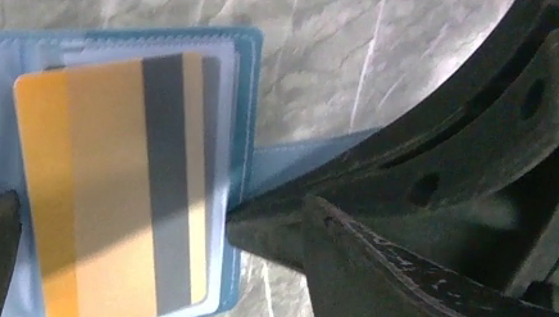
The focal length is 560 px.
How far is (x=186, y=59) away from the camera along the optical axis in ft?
0.52

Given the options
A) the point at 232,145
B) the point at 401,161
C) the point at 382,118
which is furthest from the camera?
the point at 382,118

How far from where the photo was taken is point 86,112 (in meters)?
0.14

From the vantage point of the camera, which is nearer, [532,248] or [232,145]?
[532,248]

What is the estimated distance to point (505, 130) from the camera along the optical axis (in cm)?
11.2

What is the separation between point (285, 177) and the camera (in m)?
0.21

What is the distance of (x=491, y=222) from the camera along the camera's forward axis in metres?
0.13

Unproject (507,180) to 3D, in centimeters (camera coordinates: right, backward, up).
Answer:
(4.1, -11.0, -0.4)

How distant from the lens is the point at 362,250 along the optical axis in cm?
10.5

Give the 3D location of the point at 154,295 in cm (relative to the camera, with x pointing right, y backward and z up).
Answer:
(-4.0, -17.6, -4.4)

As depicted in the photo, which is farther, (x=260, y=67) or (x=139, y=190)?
(x=260, y=67)

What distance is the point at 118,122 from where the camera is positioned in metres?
0.15

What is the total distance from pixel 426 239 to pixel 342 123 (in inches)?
3.16

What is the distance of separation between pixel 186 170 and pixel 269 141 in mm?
40

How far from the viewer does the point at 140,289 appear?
17.1cm

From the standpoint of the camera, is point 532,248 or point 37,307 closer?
point 532,248

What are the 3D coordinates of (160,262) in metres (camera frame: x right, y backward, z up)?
(-0.038, -0.173, -0.033)

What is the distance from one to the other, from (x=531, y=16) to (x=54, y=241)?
0.13m

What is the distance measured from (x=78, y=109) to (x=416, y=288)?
9.5 centimetres

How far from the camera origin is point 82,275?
0.16 m

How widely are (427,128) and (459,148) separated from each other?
0.02 meters

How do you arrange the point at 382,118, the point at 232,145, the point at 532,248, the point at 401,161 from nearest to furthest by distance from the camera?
the point at 532,248, the point at 401,161, the point at 232,145, the point at 382,118

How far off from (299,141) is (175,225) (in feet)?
0.19
